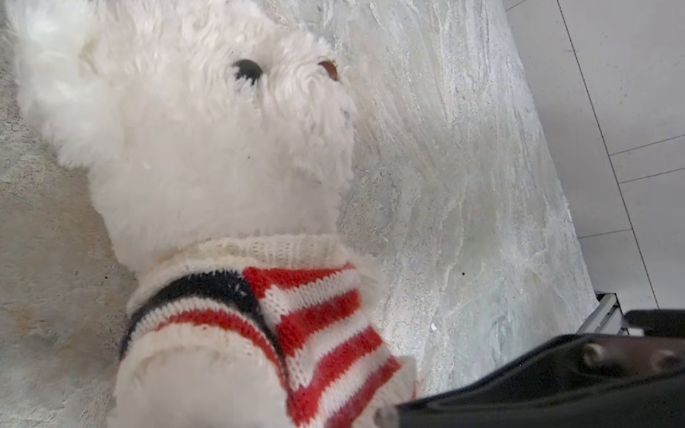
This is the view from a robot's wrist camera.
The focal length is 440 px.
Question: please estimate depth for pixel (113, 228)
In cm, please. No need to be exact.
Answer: about 15 cm

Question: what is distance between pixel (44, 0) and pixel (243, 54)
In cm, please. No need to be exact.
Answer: about 7 cm

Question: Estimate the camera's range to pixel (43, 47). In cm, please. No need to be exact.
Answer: about 11 cm

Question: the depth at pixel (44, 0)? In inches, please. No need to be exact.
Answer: about 5 in

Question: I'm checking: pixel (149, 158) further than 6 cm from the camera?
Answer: yep

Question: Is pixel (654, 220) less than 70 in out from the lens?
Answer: yep

